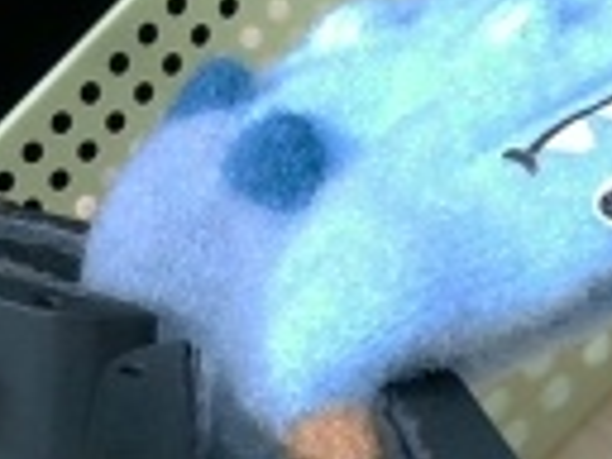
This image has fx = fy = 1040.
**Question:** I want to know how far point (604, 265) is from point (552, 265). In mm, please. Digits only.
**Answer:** 4

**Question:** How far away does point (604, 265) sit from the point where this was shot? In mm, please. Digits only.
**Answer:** 87

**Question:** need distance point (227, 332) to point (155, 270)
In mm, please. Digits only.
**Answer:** 13

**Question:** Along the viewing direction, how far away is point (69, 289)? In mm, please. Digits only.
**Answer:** 112

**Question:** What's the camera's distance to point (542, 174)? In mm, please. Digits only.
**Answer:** 91

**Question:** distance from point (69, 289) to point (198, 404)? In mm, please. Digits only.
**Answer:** 31

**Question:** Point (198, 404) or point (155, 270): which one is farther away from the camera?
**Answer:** point (155, 270)

